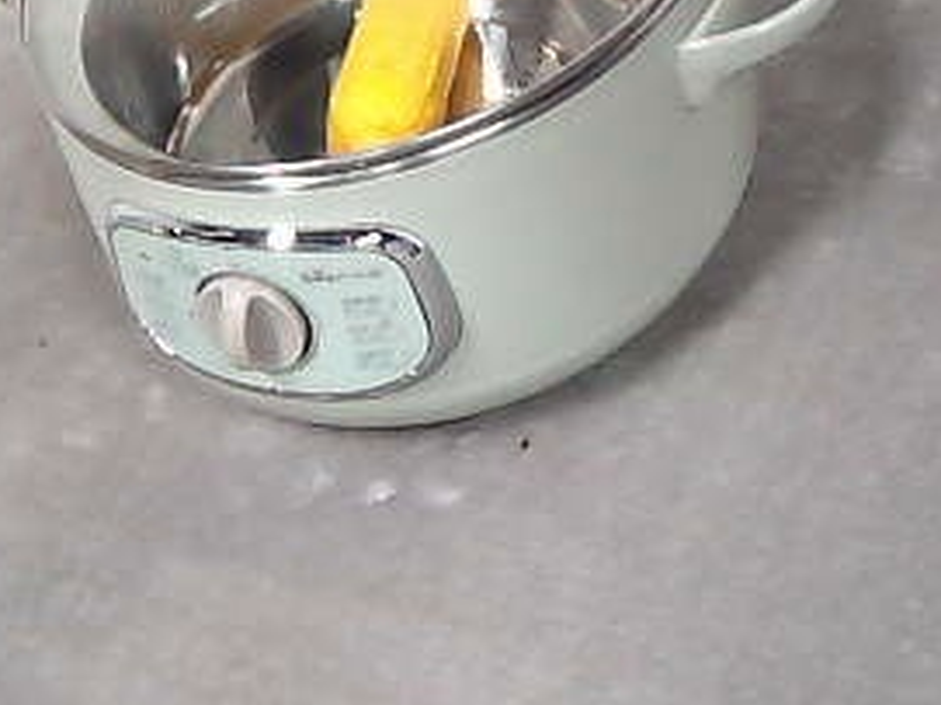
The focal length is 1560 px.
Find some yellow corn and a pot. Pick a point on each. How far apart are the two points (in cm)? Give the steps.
Yellow corn: pixel (407, 32), depth ≈ 50.8 cm
Pot: pixel (616, 234), depth ≈ 49.6 cm
Gap in the image plane ≈ 9.4 cm
Depth gap = 50.8 - 49.6 = 1.2 cm
Straight-line distance = √(gap in the image plane² + depth gap²) = √(9.4² + 1.2²) = 9.5 cm
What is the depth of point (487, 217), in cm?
46.9
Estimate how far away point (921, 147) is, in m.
0.57
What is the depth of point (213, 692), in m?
0.53
